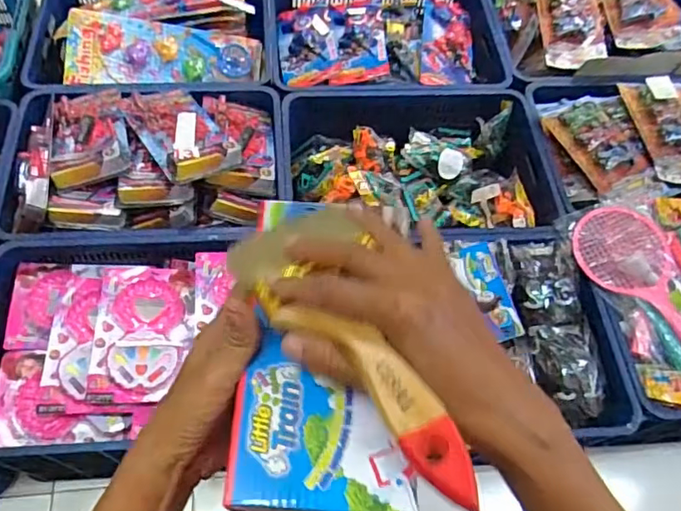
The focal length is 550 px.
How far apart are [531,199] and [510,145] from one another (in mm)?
177

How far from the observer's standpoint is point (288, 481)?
0.272 m

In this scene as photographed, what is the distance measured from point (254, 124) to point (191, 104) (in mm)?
152

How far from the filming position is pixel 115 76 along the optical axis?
1.360 meters

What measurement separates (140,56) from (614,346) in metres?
1.282

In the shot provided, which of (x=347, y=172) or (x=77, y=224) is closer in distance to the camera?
(x=77, y=224)

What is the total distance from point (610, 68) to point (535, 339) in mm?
868

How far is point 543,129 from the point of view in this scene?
1.398 meters

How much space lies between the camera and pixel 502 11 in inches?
64.58

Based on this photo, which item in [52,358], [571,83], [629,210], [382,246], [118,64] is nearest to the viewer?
[382,246]

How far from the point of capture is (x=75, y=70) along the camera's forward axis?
1327mm

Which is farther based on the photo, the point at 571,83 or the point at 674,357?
the point at 571,83

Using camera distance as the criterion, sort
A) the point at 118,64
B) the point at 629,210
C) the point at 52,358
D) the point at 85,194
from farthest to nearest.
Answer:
the point at 118,64, the point at 629,210, the point at 85,194, the point at 52,358

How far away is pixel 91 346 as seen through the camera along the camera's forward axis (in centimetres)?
100.5

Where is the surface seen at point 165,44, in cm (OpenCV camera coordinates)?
(-44.9, -54.1, 139.9)

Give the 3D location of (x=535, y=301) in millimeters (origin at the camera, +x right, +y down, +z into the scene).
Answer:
(398, 94, 1154)

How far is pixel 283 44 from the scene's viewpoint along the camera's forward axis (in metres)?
1.496

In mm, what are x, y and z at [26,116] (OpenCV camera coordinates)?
(-727, -322, 1243)

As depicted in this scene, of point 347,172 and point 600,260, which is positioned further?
point 347,172

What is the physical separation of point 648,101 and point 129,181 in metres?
1.252

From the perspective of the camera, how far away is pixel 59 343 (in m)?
1.031

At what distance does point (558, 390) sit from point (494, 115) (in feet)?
2.373

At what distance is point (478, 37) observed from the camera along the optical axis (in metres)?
1.617
